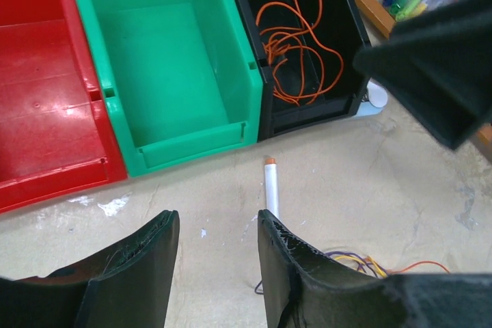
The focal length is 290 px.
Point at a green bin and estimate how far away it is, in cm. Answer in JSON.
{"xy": [178, 73], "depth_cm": 30.2}
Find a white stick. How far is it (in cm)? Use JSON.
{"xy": [271, 181], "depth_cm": 30.6}
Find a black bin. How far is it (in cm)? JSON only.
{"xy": [339, 30], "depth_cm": 29.2}
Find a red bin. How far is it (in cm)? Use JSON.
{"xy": [29, 150], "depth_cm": 25.6}
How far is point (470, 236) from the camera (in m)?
0.375
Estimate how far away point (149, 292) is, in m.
0.093
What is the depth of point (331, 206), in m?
0.329
